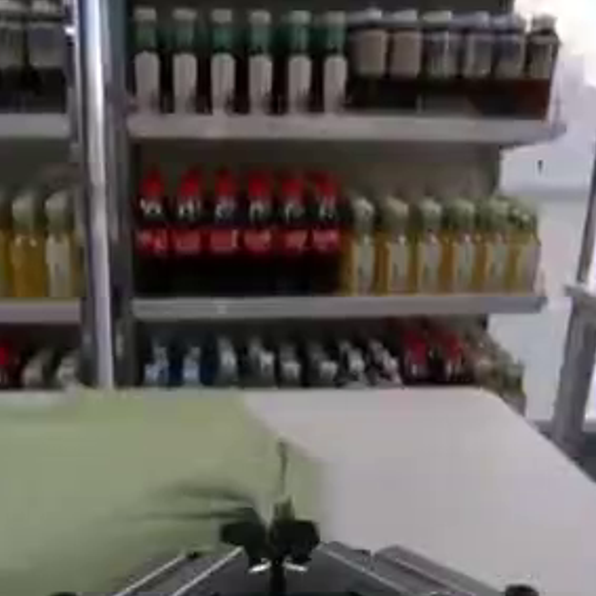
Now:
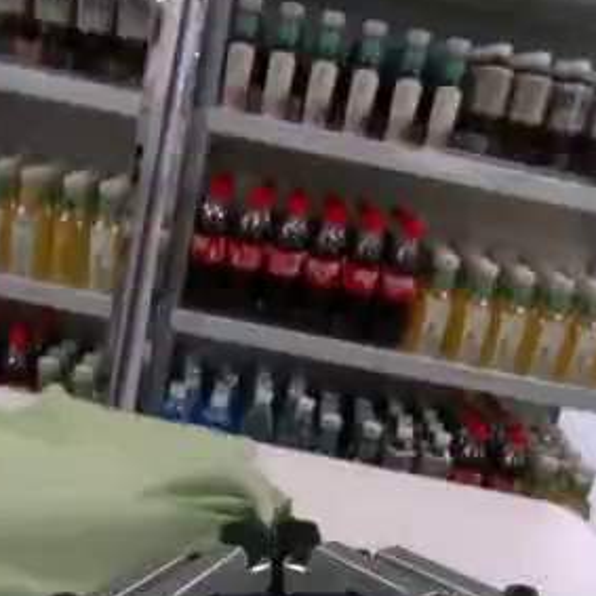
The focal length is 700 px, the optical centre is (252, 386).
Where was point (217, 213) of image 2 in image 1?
[155, 209]
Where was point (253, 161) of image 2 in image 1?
[176, 156]
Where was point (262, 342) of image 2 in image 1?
[216, 313]
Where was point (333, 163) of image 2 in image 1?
[247, 143]
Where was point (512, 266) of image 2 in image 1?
[420, 202]
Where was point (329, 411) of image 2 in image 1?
[288, 360]
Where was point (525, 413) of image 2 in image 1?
[456, 326]
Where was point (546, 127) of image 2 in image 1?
[424, 75]
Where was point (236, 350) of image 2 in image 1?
[195, 325]
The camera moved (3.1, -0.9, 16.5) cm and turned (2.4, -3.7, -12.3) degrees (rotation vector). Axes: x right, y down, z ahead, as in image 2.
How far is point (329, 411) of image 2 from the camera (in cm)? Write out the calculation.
Same point in image 1: (288, 360)
Lens distortion: small
Corrected for the turn = (288, 360) rotated by (-2.4, 3.7, 12.3) degrees = (335, 402)
Shift in y = 402 - 411 = -9 px, too small to triangulate
Depth by eye ≈ 137.2 cm
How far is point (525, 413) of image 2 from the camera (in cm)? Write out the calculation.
Same point in image 1: (456, 326)
Lens distortion: small
Corrected for the turn = (456, 326) rotated by (-2.4, 3.7, 12.3) degrees = (511, 405)
Shift in x = 511 - 525 = -14 px
Pixels from centre = 511 - 252 = 259 px
Depth = (focal length × move right - pixels from centre × move ahead) / shift = (700 × 3.1 - 259 × 16.5) / (-14) = (2170 - 4273.5) / (-14) = -2103.5 / (-14) = 150.2 cm
